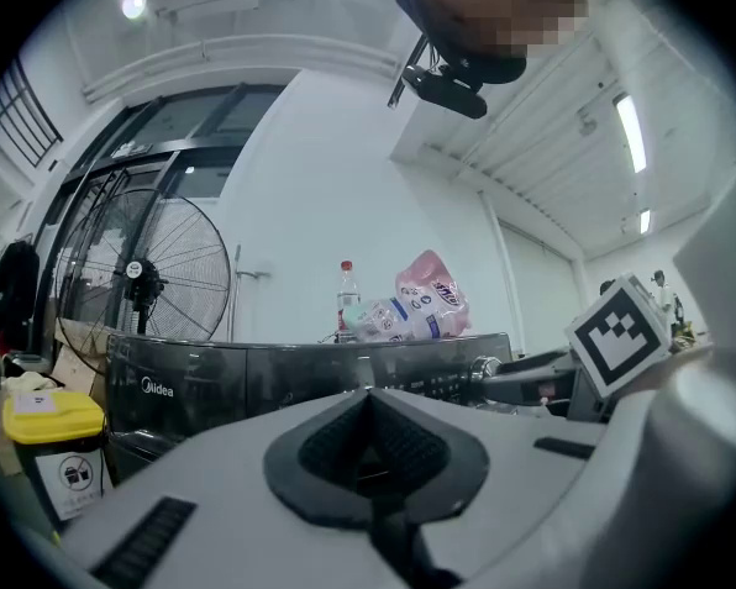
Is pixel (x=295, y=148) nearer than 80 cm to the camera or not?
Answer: no
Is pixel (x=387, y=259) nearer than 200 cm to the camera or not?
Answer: yes
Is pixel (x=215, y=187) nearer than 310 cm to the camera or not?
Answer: yes
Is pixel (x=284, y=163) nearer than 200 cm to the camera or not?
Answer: yes
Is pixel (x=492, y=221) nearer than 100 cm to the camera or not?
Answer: no
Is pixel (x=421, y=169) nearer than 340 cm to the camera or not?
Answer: yes
